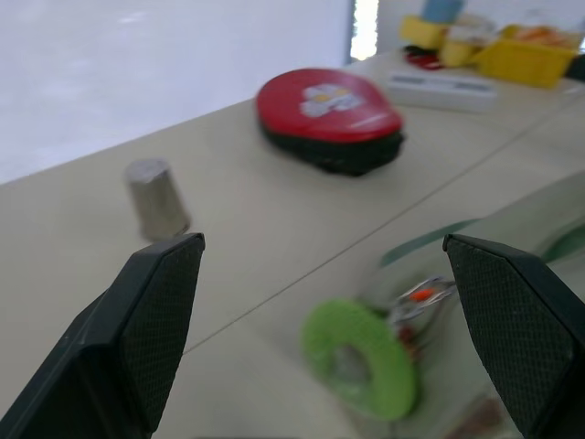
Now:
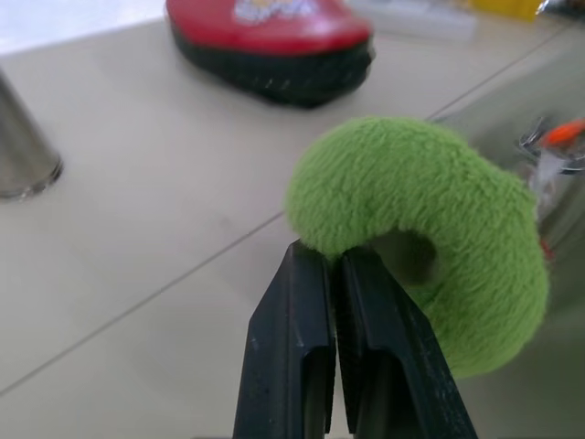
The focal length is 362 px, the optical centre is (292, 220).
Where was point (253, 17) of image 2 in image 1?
[317, 114]
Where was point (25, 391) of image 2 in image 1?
[188, 359]
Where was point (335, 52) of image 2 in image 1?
[376, 138]
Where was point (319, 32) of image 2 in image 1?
[365, 125]
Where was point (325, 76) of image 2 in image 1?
[368, 155]
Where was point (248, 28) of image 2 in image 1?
[313, 123]
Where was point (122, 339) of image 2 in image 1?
[239, 334]
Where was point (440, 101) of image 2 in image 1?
[459, 169]
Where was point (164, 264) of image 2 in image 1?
[261, 289]
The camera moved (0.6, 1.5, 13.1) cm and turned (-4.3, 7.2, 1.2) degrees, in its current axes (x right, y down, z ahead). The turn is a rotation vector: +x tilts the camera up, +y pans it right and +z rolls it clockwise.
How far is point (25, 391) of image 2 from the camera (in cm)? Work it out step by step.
In image 1: (188, 359)
Lens distortion: small
With the camera's turn undone = (188, 359) rotated by (4.3, -7.2, -1.2) degrees = (143, 337)
Disparity in x = 143 - 25 = 118 px
Pixels from centre = 143 - 292 = -149 px
Depth = (focal length · move right - pixels from centre · move ahead) / disparity = (362 · 0.6 - (-149) · 13.1) / 118 = (217.2 - (-1951.9)) / 118 = 2169.1 / 118 = 18.4 cm
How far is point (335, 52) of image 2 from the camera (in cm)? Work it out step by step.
In image 1: (376, 138)
Lens distortion: small
With the camera's turn undone = (376, 138) rotated by (4.3, -7.2, -1.2) degrees = (328, 110)
Disparity in y = 110 - 52 = 58 px
Pixels from centre = 110 - 220 = -110 px
Depth = (focal length · move down - pixels from centre · move ahead) / disparity = (362 · 1.5 - (-110) · 13.1) / 58 = (543 - (-1441)) / 58 = 1984 / 58 = 34.2 cm
